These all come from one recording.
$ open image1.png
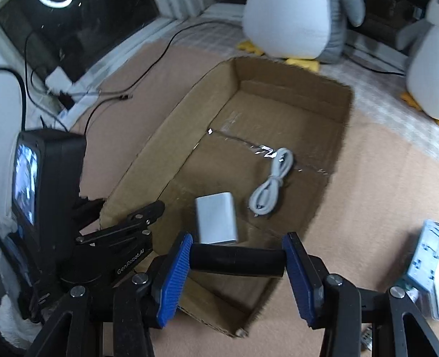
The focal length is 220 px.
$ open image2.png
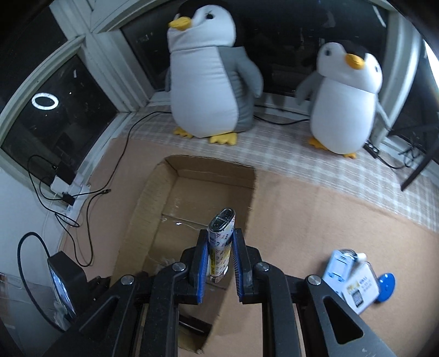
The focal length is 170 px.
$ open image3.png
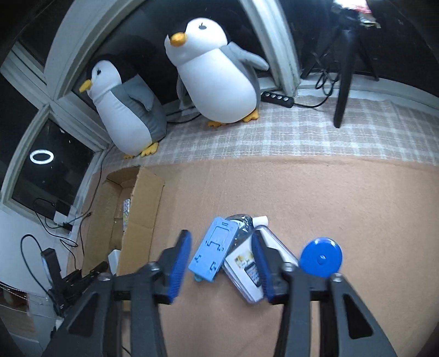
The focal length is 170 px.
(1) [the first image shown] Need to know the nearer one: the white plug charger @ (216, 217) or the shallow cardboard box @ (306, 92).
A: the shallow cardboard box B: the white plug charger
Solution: B
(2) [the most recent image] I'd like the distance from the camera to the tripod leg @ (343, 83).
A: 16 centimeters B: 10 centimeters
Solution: A
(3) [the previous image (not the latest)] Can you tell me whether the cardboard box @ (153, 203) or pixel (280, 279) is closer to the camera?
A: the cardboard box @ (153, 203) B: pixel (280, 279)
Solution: B
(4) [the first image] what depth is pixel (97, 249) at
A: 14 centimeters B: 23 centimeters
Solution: A
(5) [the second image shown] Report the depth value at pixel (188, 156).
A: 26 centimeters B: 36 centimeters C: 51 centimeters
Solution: A
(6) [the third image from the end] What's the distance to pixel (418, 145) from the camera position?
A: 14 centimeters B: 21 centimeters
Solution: B
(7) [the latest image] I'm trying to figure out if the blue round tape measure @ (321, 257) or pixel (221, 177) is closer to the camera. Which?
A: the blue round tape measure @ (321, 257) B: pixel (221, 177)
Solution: A
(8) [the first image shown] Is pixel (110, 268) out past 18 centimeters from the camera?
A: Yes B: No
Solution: B
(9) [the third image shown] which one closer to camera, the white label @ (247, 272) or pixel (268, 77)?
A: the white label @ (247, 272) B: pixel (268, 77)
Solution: A
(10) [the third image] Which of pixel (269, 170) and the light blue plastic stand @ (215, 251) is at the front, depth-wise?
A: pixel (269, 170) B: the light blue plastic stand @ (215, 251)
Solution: B
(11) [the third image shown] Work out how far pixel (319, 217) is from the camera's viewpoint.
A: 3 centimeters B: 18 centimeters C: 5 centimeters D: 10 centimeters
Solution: B
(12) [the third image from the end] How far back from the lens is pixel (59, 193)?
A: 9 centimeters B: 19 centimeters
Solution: A
